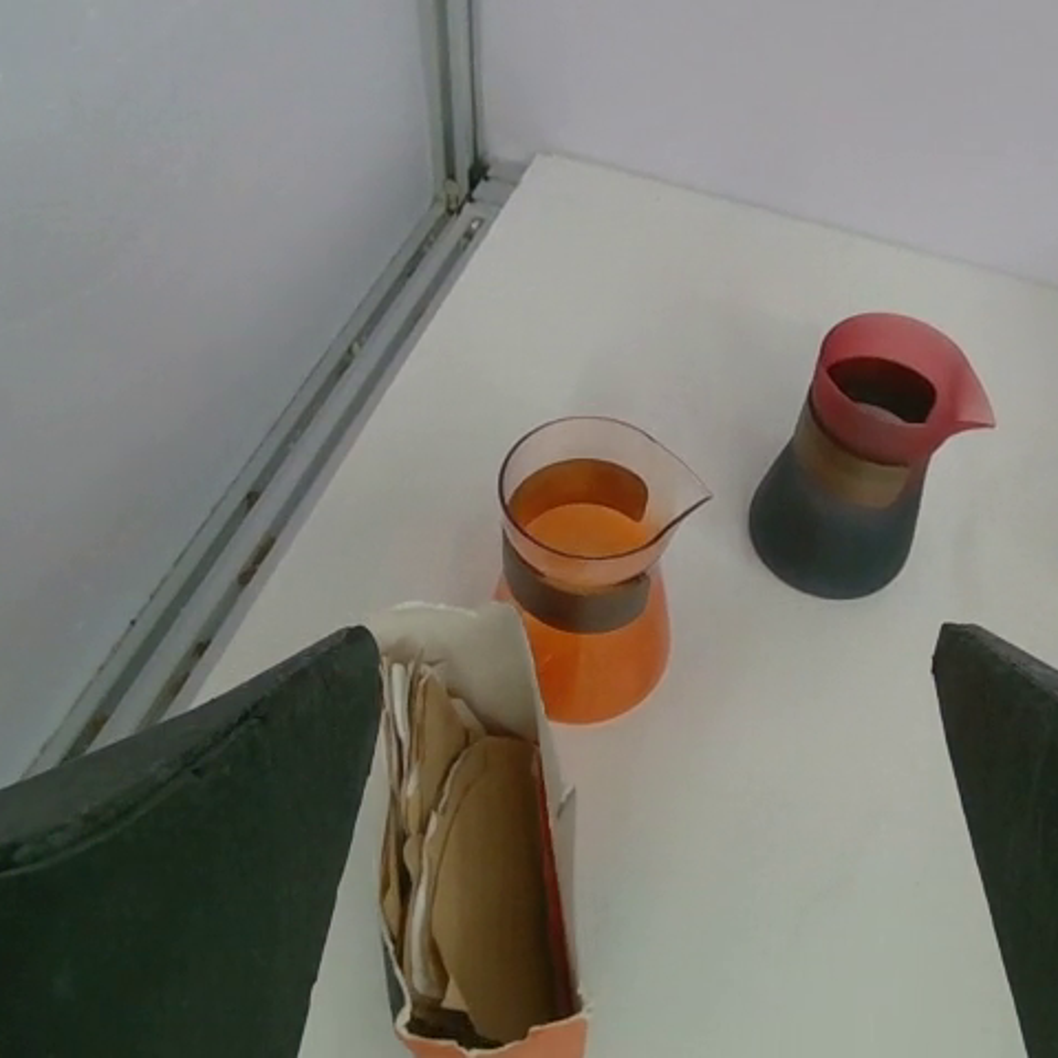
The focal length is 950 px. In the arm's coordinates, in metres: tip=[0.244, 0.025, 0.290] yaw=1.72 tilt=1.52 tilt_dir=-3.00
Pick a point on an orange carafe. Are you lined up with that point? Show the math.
Orange carafe: pixel (602, 494)
Spot straight below the gripper: (586, 999)
Gap right in the picture ≈ -0.005 m
Gap up in the picture ≈ 0.176 m
Picture right, in the arm's axes = (cos(yaw), sin(yaw)) = (cos(1.72), sin(1.72)) = (-0.149, 0.989)
Picture up, in the arm's axes = (-sin(yaw), cos(yaw)) = (-0.989, -0.149)
Move = gap right × picture right + gap up × picture up = -0.005 × (-0.149, 0.989) + 0.176 × (-0.989, -0.149) = (-0.173, -0.031) m
Target = tip + move = (0.244, 0.025) + (-0.173, -0.031) = (0.071, -0.006) m
Length of the move = √((-0.173)² + (-0.031)²) = 0.176 m
Lined up (within 0.02 m)? 0.176 ≥ 0.02, so no
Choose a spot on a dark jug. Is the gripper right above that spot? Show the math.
Dark jug: pixel (893, 395)
Spot straight below the gripper: (586, 999)
Gap right in the picture ≈ 0.131 m
Gap up in the picture ≈ 0.245 m
Picture right, in the arm's axes = (cos(yaw), sin(yaw)) = (cos(1.72), sin(1.72)) = (-0.149, 0.989)
Picture up, in the arm's axes = (-sin(yaw), cos(yaw)) = (-0.989, -0.149)
Move = gap right × picture right + gap up × picture up = 0.131 × (-0.149, 0.989) + 0.245 × (-0.989, -0.149) = (-0.262, 0.093) m
Target = tip + move = (0.244, 0.025) + (-0.262, 0.093) = (-0.018, 0.118) m
Length of the move = √((-0.262)² + 0.093²) = 0.278 m
Lined up (within 0.02 m)? 0.278 ≥ 0.02, so no
